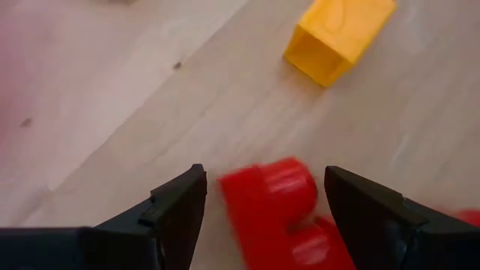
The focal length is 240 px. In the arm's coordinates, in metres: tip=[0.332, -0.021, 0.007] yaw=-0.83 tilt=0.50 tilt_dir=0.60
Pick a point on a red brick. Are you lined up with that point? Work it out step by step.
Red brick: pixel (276, 206)
Going straight down, the gripper lands at: (263, 179)
Offset right in the picture: about 0.005 m
Offset up in the picture: about -0.013 m
Picture right, in the arm's axes = (cos(yaw), sin(yaw)) = (cos(-0.83), sin(-0.83)) = (0.675, -0.738)
Picture up, in the arm's axes = (-sin(yaw), cos(yaw)) = (0.738, 0.675)
Move = offset right * picture right + offset up * picture up = 0.005 * (0.675, -0.738) + (-0.013) * (0.738, 0.675) = (-0.006, -0.012) m
Goal = tip + move = (0.332, -0.021) + (-0.006, -0.012) = (0.326, -0.033) m
Length of the move = sqrt((-0.006)^2 + (-0.012)^2) = 0.013 m
Lined up (within 0.02 m)? 0.013 < 0.02, so yes
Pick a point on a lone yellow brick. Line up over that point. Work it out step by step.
Lone yellow brick: pixel (339, 36)
Going straight down, the gripper lands at: (263, 179)
Offset right in the picture: about 0.030 m
Offset up in the picture: about 0.061 m
Picture right, in the arm's axes = (cos(yaw), sin(yaw)) = (cos(-0.83), sin(-0.83)) = (0.675, -0.738)
Picture up, in the arm's axes = (-sin(yaw), cos(yaw)) = (0.738, 0.675)
Move = offset right * picture right + offset up * picture up = 0.030 * (0.675, -0.738) + 0.061 * (0.738, 0.675) = (0.065, 0.019) m
Goal = tip + move = (0.332, -0.021) + (0.065, 0.019) = (0.397, -0.002) m
Length of the move = sqrt(0.065^2 + 0.019^2) = 0.068 m
Lined up already (within 0.02 m)? 0.068 >= 0.02, so no
